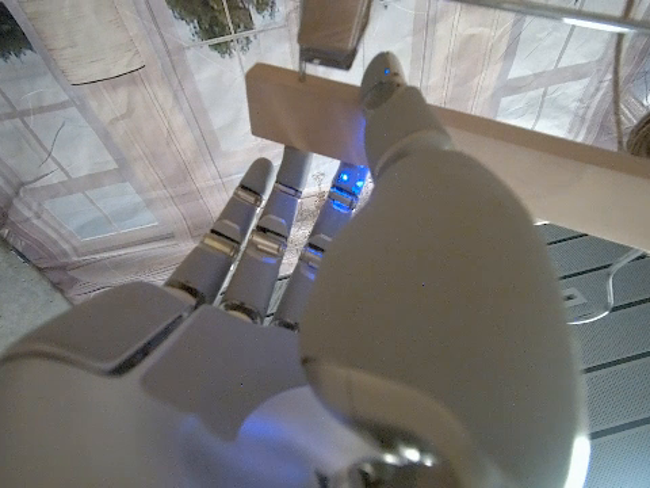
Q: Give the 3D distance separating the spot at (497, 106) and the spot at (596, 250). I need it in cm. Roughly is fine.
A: Close to 91 centimetres.
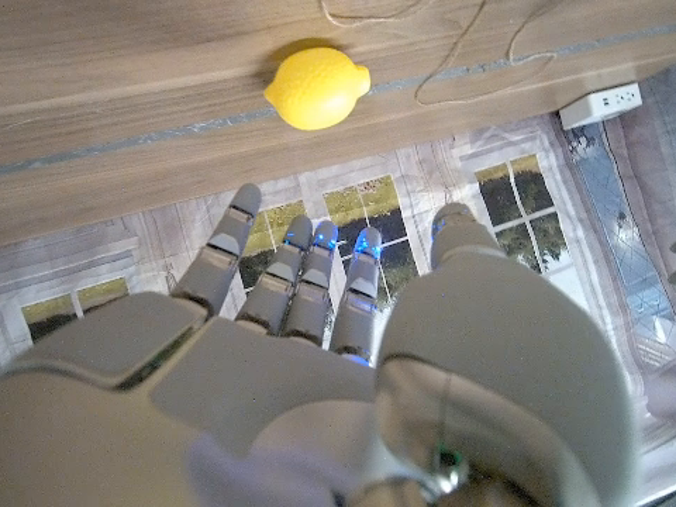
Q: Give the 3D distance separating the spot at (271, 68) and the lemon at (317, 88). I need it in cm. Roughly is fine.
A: Close to 5 centimetres.
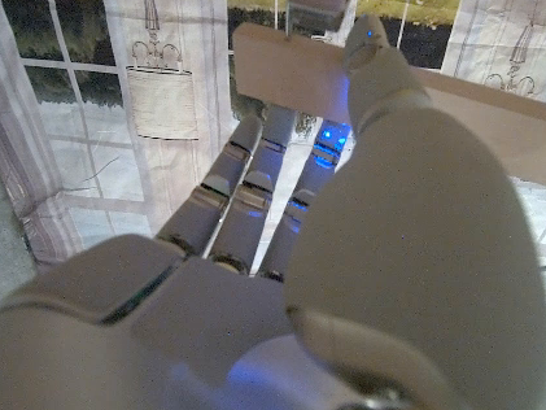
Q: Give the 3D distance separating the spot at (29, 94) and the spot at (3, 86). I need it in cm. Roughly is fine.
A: Close to 4 centimetres.
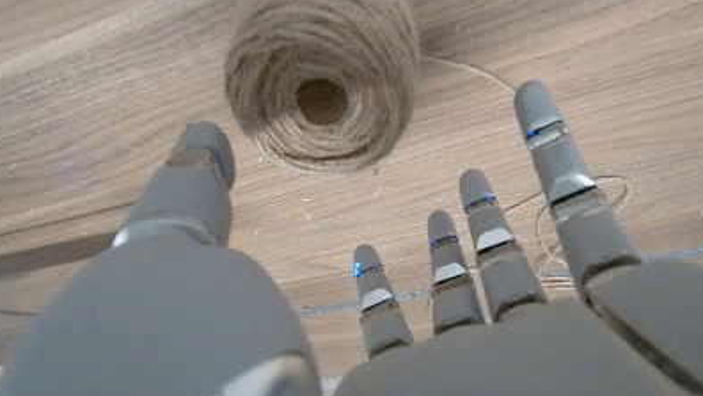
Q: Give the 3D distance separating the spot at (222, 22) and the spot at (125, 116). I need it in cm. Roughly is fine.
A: Close to 10 centimetres.
